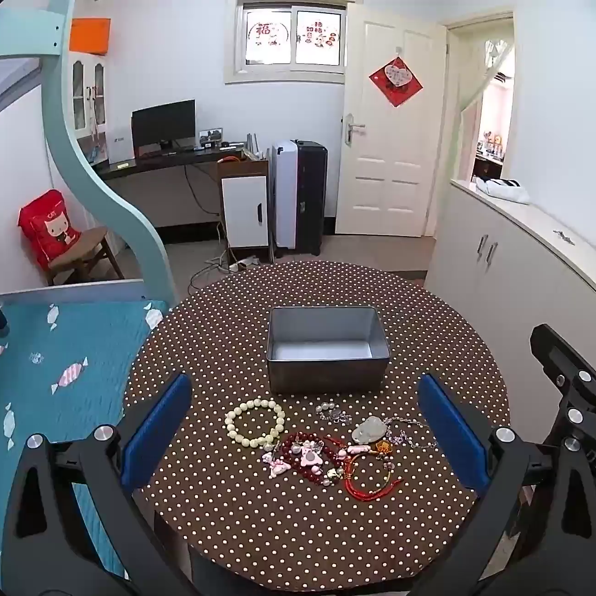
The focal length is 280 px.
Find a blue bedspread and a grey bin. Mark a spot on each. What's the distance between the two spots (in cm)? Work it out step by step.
Blue bedspread: at (99, 398), depth ≈ 57.5 cm
Grey bin: at (321, 348), depth ≈ 40.7 cm
Difference in the image plane ≈ 61.4 cm
Depth difference = 57.5 − 40.7 = 16.8 cm
Distance = √(difference in the image plane² + depth difference²) = √(61.4² + 16.8²) = 63.7 cm
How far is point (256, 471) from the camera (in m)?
0.259
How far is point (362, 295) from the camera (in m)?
0.517
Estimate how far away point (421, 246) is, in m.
2.284
